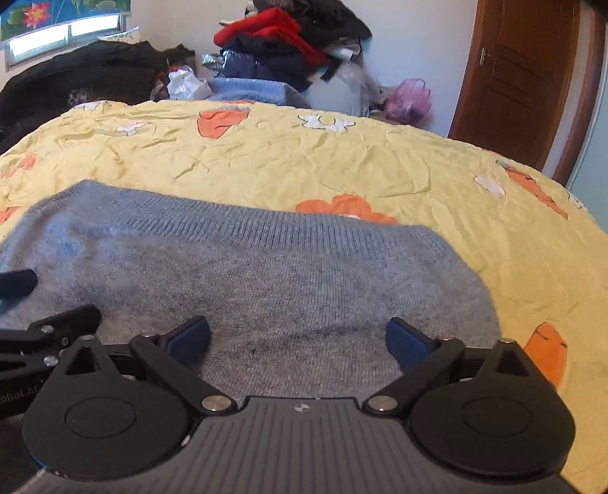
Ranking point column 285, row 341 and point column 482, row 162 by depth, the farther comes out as point column 482, row 162.
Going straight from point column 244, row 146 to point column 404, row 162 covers 22 centimetres.
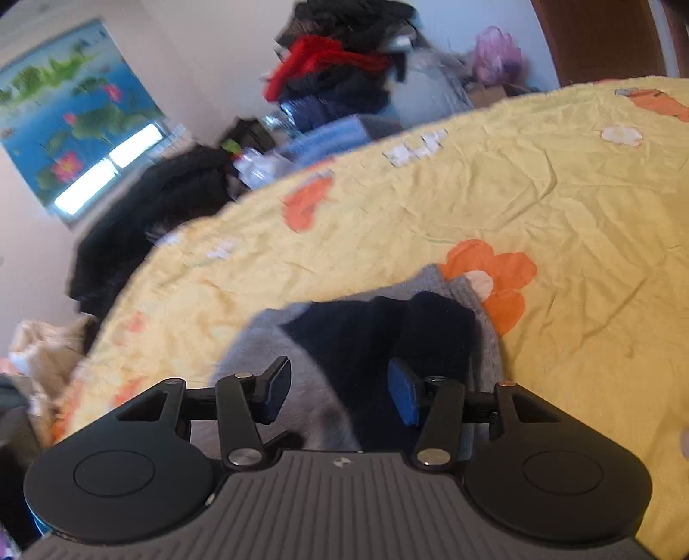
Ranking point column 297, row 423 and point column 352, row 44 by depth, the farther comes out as point column 352, row 44.
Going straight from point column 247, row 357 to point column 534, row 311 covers 19 centimetres.
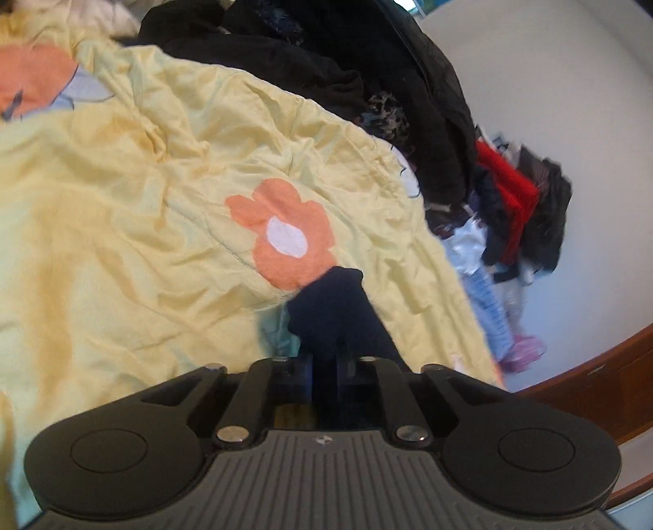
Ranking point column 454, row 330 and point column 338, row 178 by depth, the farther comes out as point column 454, row 330.
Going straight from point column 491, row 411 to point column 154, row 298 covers 12 centimetres.
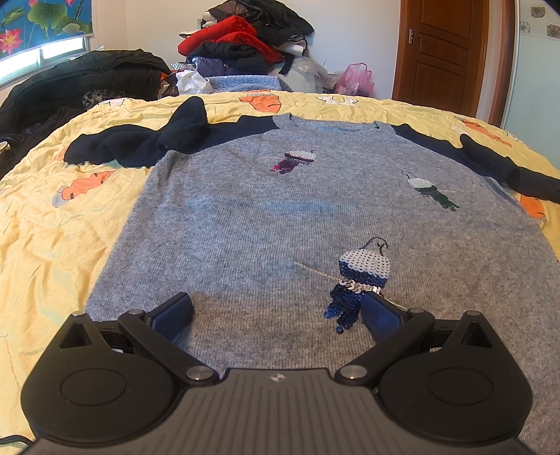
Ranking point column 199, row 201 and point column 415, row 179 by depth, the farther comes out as point column 415, row 179.
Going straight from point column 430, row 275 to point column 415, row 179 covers 14 centimetres.
